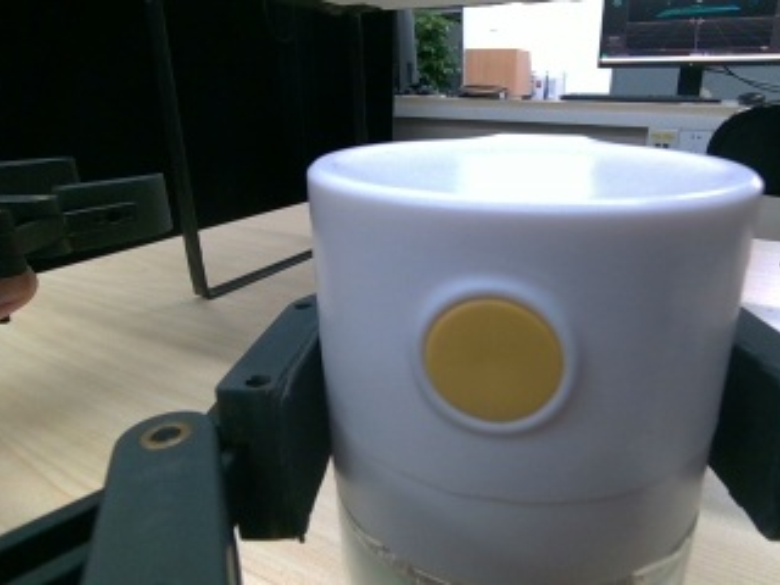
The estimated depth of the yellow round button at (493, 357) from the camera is 60 mm.
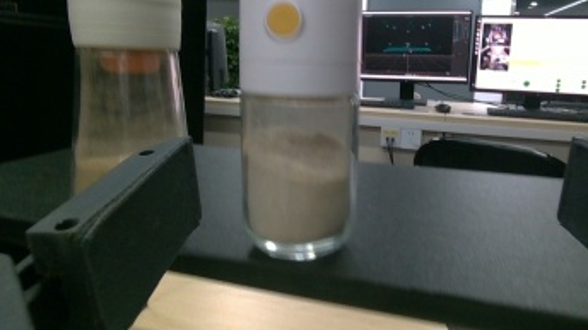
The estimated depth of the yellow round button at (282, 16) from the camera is 168 mm.
